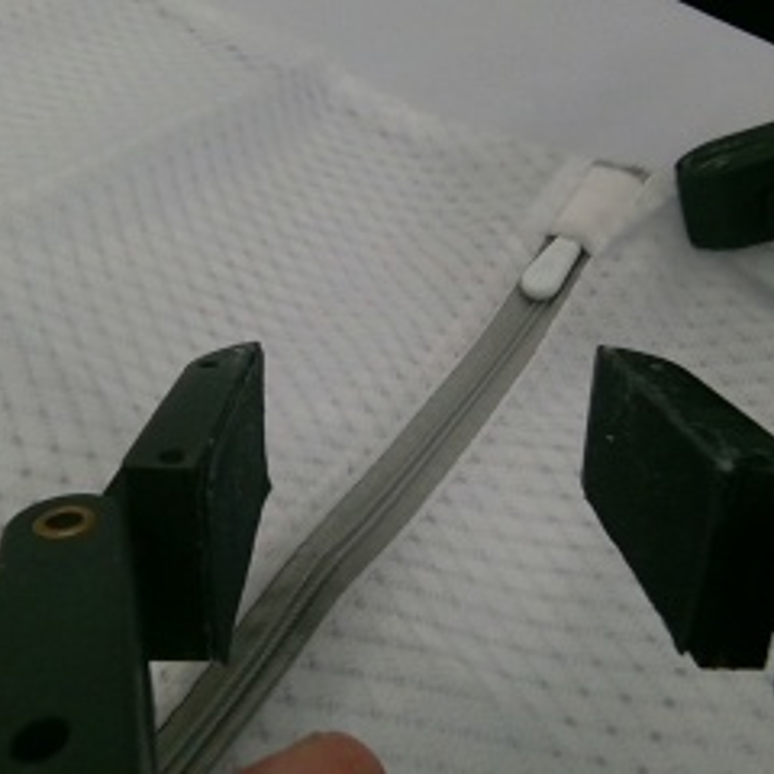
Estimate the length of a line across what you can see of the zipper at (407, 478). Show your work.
Real span ≈ 1.3 cm
Edge pixels: (382, 459), (428, 494)
Span in pixels = √((428 − 382)² + (494 − 459)²) = 58 px
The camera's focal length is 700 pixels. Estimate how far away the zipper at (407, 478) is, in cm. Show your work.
Distance from the camera = focal length × real span ÷ span in pixels = 700 × 1.3 ÷ 58 = 15.7 cm
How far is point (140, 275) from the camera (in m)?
0.180
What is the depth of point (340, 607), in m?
0.142
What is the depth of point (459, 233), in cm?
21.5
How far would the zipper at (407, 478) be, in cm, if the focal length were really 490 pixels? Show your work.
Distance from the camera = focal length × real span ÷ span in pixels = 490 × 1.3 ÷ 58 = 11.0 cm
